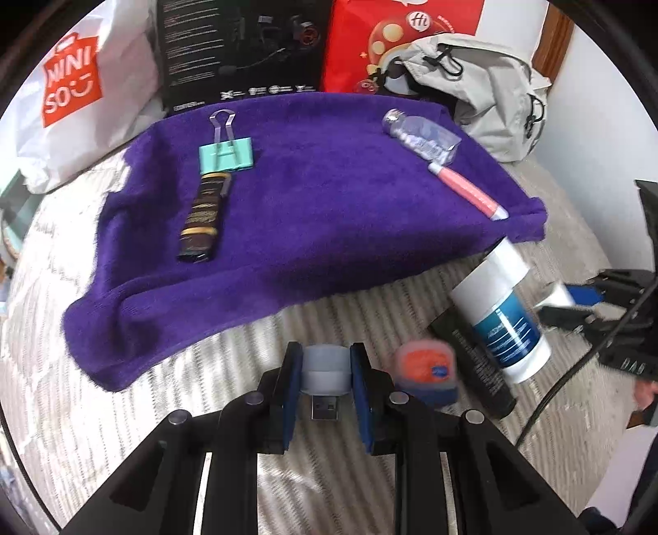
Check the photo: how much farther is point 133,421 than point 380,429? Roughly is fine. 0.03m
What distance separates point 395,333 from point 209,215? Roughly is fine. 0.14m
Is the gap between the camera and point 395,333 smaller than 0.091m? No
Let me know the depth of point 310,123. Roughly is fine. 0.22m
What's the 3D distance point 133,421 to point 310,123? Roughly is fine. 0.29m
What is the depth value of point 209,215? Roughly is fine. 0.15m
